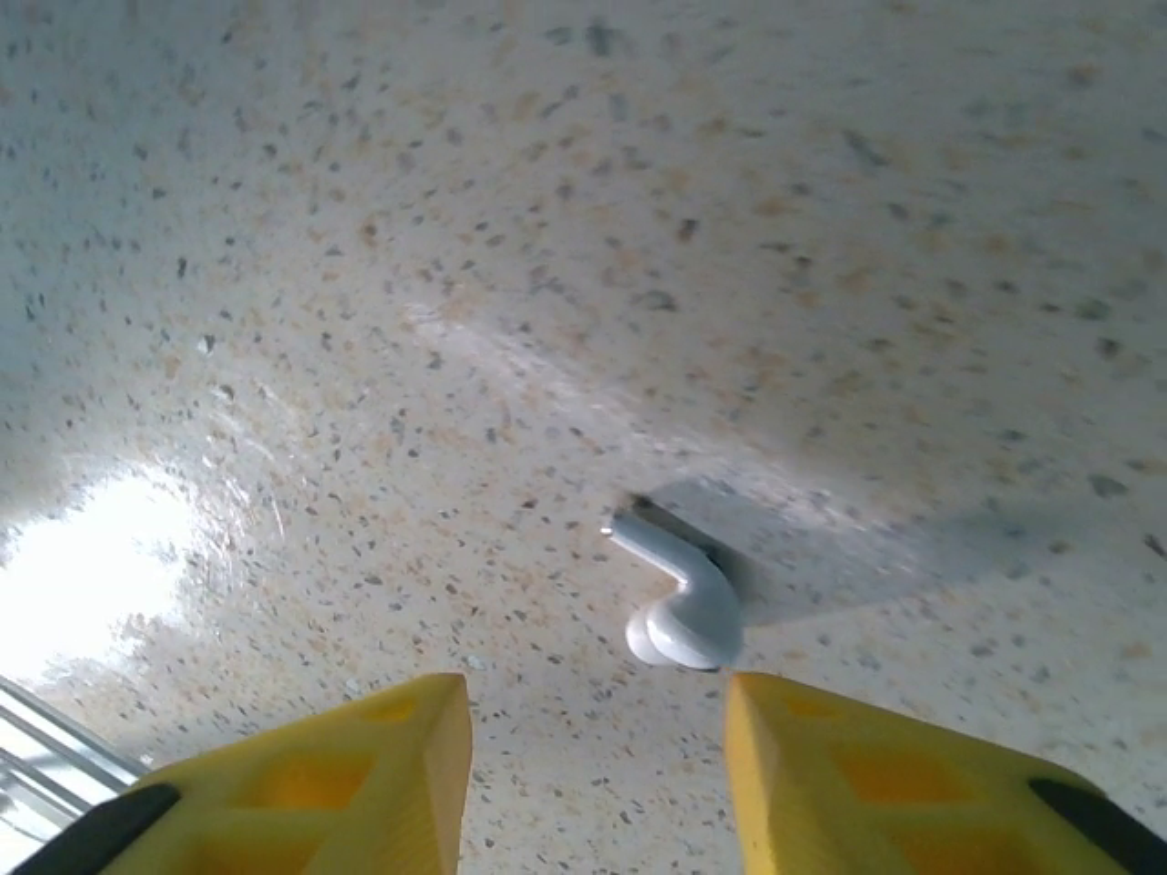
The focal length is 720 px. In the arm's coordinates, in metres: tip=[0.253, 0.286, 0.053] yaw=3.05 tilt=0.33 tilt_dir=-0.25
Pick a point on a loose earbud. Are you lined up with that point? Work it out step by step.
Loose earbud: at (681, 609)
Going straight down, the gripper lands at: (666, 556)
Error right in the image ≈ 0.004 m
Error up in the image ≈ -0.009 m
Image right, in the arm's axes = (cos(yaw), sin(yaw)) = (cos(3.05), sin(3.05)) = (-0.996, 0.091)
Image up, in the arm's axes = (-sin(yaw), cos(yaw)) = (-0.091, -0.996)
Move = error right × image right + error up × image up = 0.004 × (-0.996, 0.091) + (-0.009) × (-0.091, -0.996) = (-0.003, 0.009) m
Target = tip + move = (0.253, 0.286) + (-0.003, 0.009) = (0.250, 0.295) m
Distance to move = √((-0.003)² + 0.009²) = 0.009 m
Lined up (within 0.02 m)? 0.009 < 0.02, so yes
